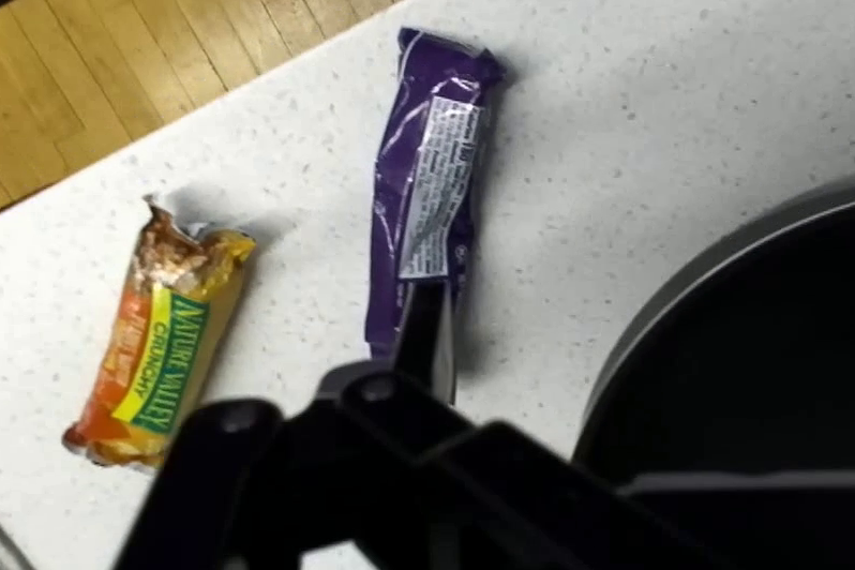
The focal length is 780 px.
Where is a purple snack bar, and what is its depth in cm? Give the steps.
Pixel: (447, 72)
Opposite edges: (374, 190), (469, 208)
Span in the image = sqrt((469 - 374)**2 + (208 - 190)**2) = 97 px
Real span ~ 3.7 cm
Depth = focal length * real span / span in the image = 780 * 3.7 / 97 = 29.8 cm
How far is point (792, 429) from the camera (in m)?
0.338
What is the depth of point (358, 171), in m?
0.319
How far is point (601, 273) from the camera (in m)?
0.326
